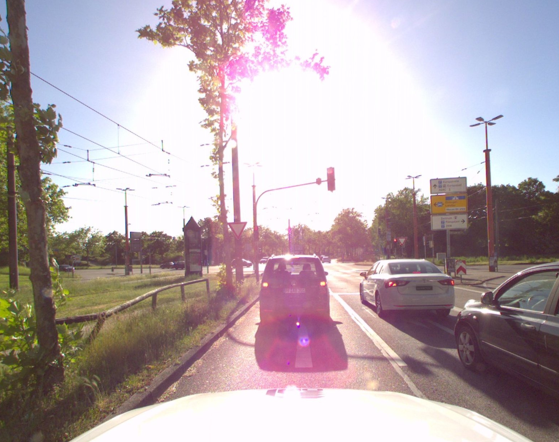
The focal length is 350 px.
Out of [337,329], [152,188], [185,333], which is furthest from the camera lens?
[152,188]

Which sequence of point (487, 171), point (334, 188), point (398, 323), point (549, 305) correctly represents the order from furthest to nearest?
point (487, 171), point (334, 188), point (398, 323), point (549, 305)

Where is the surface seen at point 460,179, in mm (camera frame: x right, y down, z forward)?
(11403, -2523, 21969)

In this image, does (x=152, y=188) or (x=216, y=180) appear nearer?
(x=216, y=180)

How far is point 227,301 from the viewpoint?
10.8m

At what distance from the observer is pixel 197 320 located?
24.5ft

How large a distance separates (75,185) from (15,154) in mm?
15025

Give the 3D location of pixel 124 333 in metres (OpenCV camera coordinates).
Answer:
(-2.30, 1.66, 5.12)

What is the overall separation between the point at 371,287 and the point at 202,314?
468 centimetres

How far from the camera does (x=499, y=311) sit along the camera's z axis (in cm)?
388

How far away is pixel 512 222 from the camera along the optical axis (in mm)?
58527

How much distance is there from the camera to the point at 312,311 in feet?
25.9

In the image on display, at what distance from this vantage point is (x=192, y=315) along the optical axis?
24.4 ft

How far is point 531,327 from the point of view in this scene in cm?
328

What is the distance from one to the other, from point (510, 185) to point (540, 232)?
11.3 m

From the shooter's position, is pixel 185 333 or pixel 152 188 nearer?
pixel 185 333

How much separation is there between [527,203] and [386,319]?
63.2 m

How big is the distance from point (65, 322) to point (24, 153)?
6.15 feet

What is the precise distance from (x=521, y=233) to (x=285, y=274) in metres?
68.9

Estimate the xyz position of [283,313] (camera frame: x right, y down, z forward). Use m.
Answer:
(0.09, 2.16, 8.11)

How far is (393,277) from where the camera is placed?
26.7 feet

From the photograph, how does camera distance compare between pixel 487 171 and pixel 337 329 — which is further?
pixel 487 171

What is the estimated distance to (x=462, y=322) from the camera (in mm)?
4871
